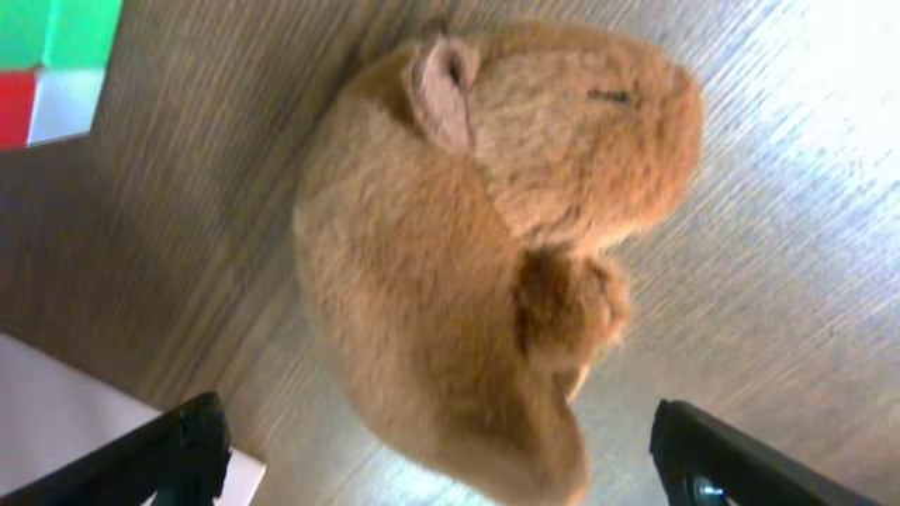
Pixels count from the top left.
Measured against the claw, the multicolour cube seen at (58, 33) lies left.
In the pointing direction, the distance still to close between the jaws and the brown plush animal seen at (504, 148) is 0.015 m.
The axial distance from the jaws to the multicolour cube seen at (58, 33) is 0.065 m.
The vertical component of the brown plush animal seen at (504, 148)'s offset from the gripper axis, in the wrist image, is 0.053 m up.
Centering the tool tip on the brown plush animal seen at (504, 148) calls for a sideways translation of 0.011 m right.
